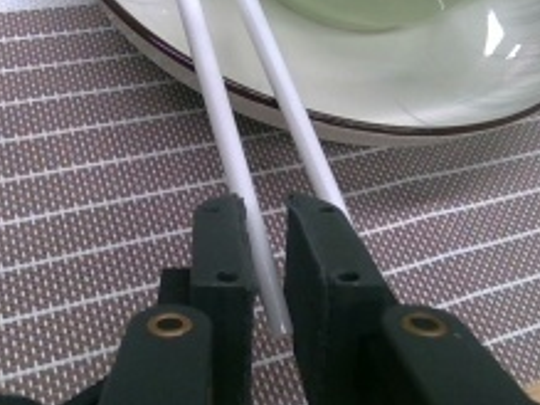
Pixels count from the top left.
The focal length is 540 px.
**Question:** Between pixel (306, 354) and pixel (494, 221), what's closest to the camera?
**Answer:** Pixel (306, 354)

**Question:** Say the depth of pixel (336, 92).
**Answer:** 16.9 cm

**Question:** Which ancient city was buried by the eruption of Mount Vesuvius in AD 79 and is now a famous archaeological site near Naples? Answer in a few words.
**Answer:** Pompeii

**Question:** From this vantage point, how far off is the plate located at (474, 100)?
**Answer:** 17.4 cm

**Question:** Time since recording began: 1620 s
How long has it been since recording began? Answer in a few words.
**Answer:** 1620 s

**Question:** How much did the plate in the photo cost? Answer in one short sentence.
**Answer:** I can't tell the plate's price from a photo.

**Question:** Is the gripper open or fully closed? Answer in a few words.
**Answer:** Slightly open

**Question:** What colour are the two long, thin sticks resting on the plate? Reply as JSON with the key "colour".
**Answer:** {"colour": "white"}

